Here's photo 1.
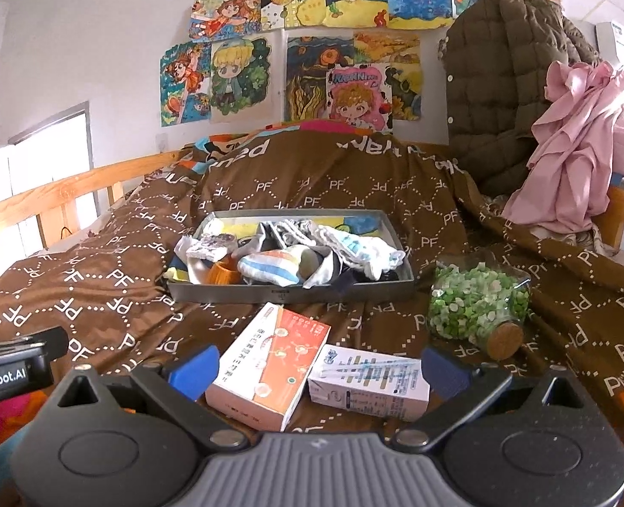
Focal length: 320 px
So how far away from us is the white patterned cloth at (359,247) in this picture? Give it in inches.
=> Somewhere near 17.3 inches.
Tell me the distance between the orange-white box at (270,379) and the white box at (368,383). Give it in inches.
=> It comes to 3.5 inches.
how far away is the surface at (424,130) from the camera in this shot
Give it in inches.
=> 44.0 inches from the camera.
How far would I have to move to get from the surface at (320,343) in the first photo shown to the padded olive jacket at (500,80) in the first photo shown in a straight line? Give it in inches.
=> roughly 32.3 inches
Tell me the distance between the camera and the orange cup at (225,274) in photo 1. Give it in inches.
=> Roughly 16.6 inches.
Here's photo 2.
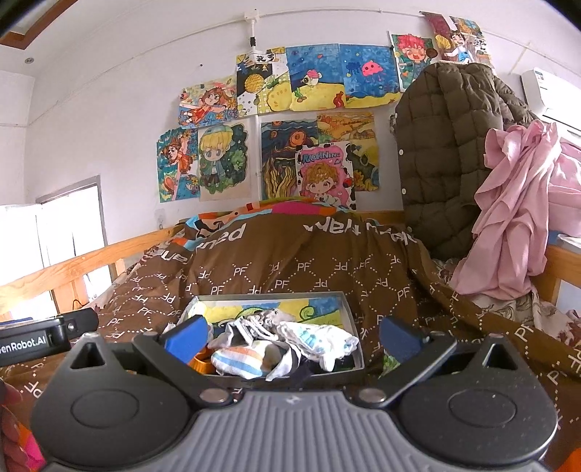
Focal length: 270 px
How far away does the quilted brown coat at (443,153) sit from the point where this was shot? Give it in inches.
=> That's 26.9 inches.
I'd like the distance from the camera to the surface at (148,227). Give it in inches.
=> Maybe 52.0 inches.
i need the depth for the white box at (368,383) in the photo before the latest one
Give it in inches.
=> Estimated at 10.5 inches.
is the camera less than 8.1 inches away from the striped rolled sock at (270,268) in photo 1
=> No
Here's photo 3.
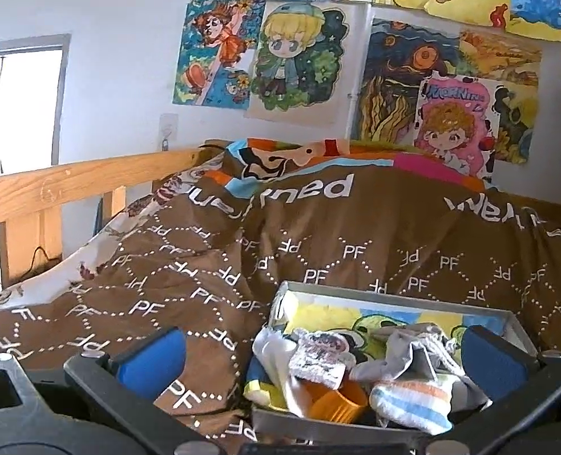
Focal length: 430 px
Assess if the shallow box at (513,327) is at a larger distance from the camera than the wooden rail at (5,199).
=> Yes
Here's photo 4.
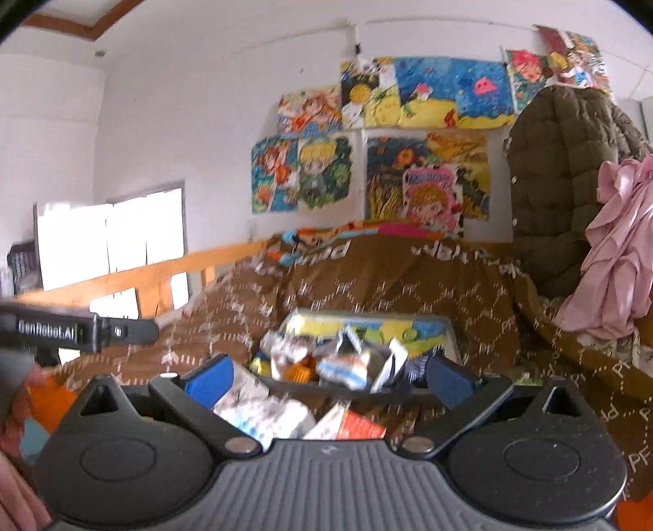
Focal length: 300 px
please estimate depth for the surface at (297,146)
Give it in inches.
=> That's 51.2 inches.
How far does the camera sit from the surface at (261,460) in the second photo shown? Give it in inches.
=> I'd estimate 1.5 inches.
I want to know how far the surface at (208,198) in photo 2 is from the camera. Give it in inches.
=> 49.0 inches, roughly.
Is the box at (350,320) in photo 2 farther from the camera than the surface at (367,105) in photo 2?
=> No
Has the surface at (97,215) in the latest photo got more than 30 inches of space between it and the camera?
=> Yes
